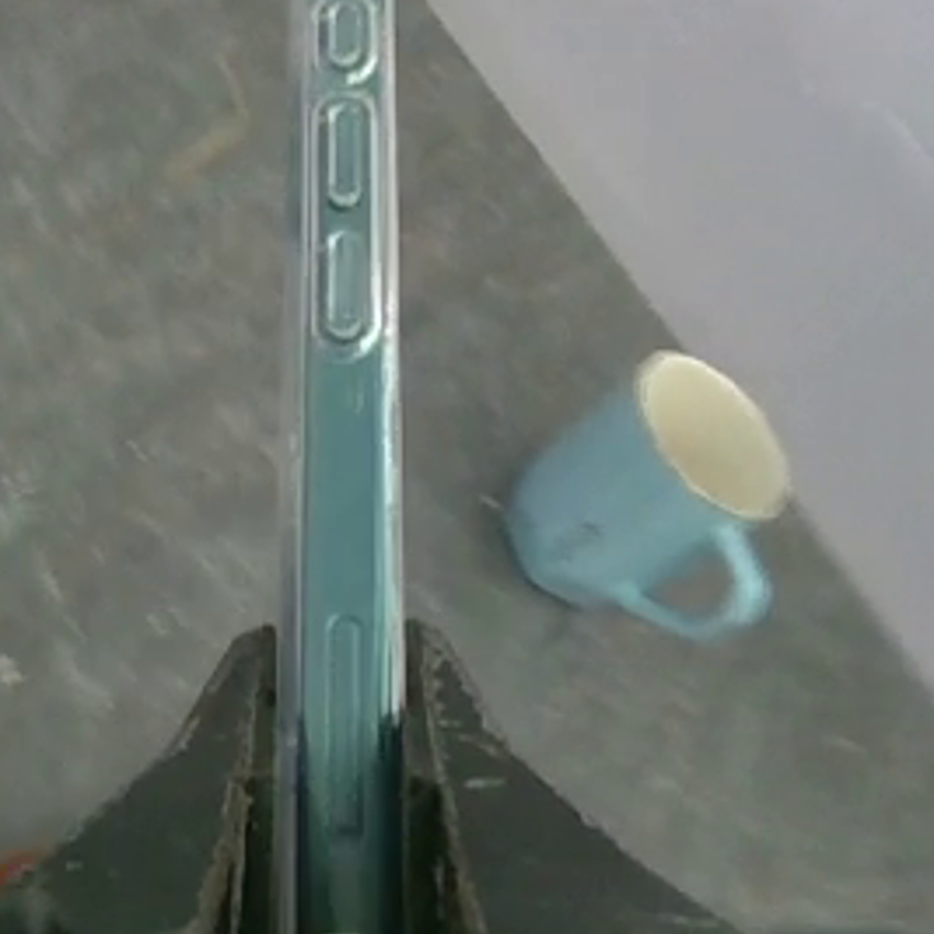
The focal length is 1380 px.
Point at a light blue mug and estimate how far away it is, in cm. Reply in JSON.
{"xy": [666, 480], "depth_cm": 56.7}
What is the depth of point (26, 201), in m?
0.59
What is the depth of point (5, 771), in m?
0.46
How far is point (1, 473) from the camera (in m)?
0.52
